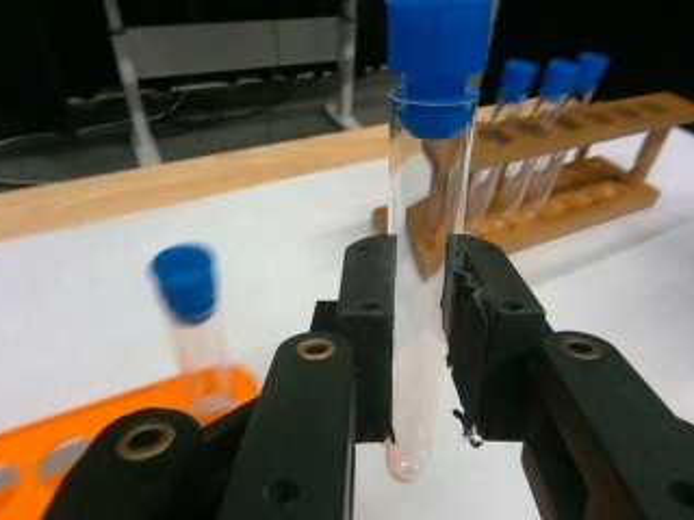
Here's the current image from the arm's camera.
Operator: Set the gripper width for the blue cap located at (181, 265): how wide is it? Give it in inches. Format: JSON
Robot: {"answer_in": 0.5}
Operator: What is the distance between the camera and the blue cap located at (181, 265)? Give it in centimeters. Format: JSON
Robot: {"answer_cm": 12.6}
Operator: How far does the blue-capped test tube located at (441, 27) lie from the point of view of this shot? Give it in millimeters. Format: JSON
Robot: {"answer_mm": 60}
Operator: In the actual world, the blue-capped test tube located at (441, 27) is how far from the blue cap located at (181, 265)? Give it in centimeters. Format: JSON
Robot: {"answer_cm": 9.4}
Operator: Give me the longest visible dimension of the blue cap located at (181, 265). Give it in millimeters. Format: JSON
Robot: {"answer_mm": 21}
